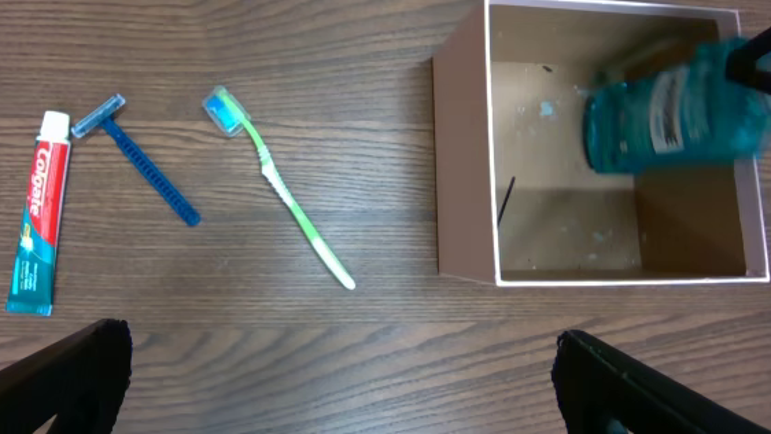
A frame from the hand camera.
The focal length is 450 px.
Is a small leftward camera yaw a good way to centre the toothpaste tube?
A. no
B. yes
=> B. yes
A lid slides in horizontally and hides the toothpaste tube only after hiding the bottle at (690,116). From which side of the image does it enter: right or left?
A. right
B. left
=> A. right
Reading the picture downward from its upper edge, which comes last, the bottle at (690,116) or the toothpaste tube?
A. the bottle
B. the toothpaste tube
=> B. the toothpaste tube
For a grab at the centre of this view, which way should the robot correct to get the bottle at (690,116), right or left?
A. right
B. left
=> A. right
